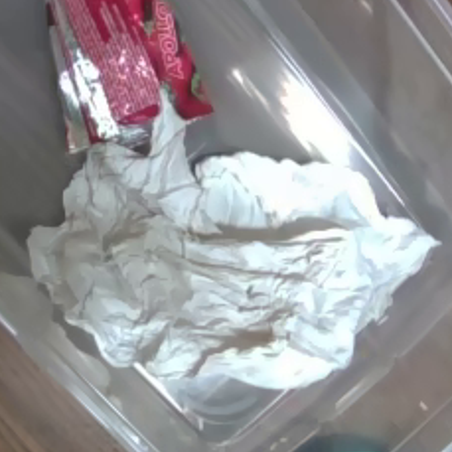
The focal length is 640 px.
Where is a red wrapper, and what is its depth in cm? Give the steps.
Pixel: (121, 52)
Opposite edges: (51, 37), (174, 17)
Size in pixels = sqrt((174 - 51)^2 + (37 - 17)^2) = 125 px
Physical size ≈ 5.4 cm
Distance = focal length * physical size / size in pixels = 640 * 5.4 / 125 = 27.6 cm
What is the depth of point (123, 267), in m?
0.289
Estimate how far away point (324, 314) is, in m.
0.299
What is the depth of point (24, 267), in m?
0.311
